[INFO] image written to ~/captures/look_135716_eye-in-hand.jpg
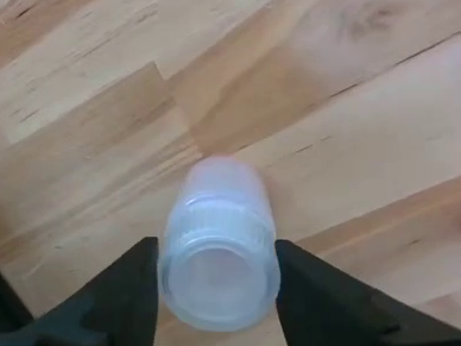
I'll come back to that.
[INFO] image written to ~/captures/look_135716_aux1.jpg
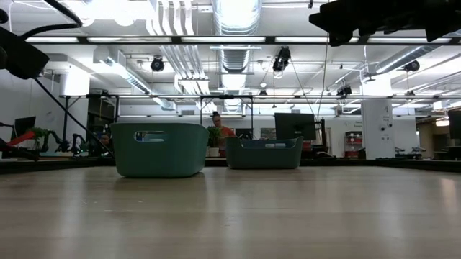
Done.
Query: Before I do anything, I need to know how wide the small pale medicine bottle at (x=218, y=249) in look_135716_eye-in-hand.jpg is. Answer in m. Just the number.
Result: 0.030
